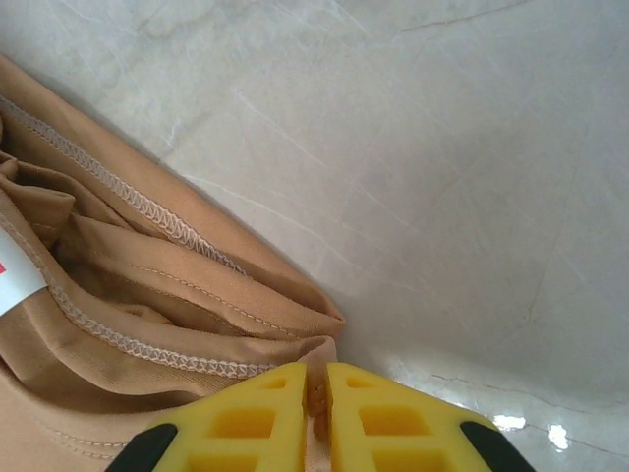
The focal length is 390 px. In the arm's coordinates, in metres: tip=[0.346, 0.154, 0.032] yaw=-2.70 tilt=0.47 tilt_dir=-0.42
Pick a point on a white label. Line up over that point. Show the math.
White label: pixel (21, 277)
Spot straight below the gripper: (332, 358)
Gap right in the picture ~ -0.078 m
Gap up in the picture ~ 0.024 m
Picture right, in the arm's axes = (cos(yaw), sin(yaw)) = (cos(-2.70), sin(-2.70)) = (-0.904, -0.427)
Picture up, in the arm's axes = (-sin(yaw), cos(yaw)) = (0.427, -0.904)
Move = gap right * picture right + gap up * picture up = -0.078 * (-0.904, -0.427) + 0.024 * (0.427, -0.904) = (0.081, 0.012) m
Goal = tip + move = (0.346, 0.154) + (0.081, 0.012) = (0.427, 0.166) m
Length of the move = sqrt(0.081**2 + 0.012**2) = 0.082 m
Lined up already (within 0.02 m)? 0.082 >= 0.02, so no
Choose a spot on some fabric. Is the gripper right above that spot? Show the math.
Fabric: pixel (167, 305)
Spot straight below the gripper: (332, 358)
Gap right in the picture ~ -0.053 m
Gap up in the picture ~ 0.012 m
Picture right, in the arm's axes = (cos(yaw), sin(yaw)) = (cos(-2.70), sin(-2.70)) = (-0.904, -0.427)
Picture up, in the arm's axes = (-sin(yaw), cos(yaw)) = (0.427, -0.904)
Move = gap right * picture right + gap up * picture up = -0.053 * (-0.904, -0.427) + 0.012 * (0.427, -0.904) = (0.053, 0.012) m
Goal = tip + move = (0.346, 0.154) + (0.053, 0.012) = (0.399, 0.166) m
Length of the move = sqrt(0.053**2 + 0.012**2) = 0.054 m
Lined up (within 0.02 m)? 0.054 >= 0.02, so no
